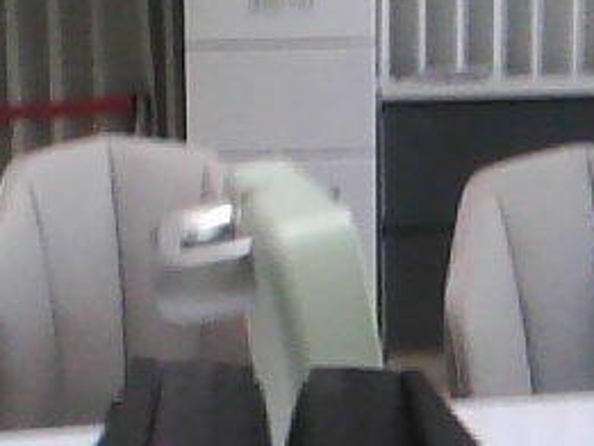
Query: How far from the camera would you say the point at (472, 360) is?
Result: 4.3 feet
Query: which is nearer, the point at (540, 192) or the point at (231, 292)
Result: The point at (231, 292)
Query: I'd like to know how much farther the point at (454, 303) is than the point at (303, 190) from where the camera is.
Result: 3.0 feet
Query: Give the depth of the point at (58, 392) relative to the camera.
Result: 5.5 feet
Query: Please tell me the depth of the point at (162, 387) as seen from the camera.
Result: 0.4 feet
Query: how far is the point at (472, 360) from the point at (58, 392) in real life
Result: 2.2 feet
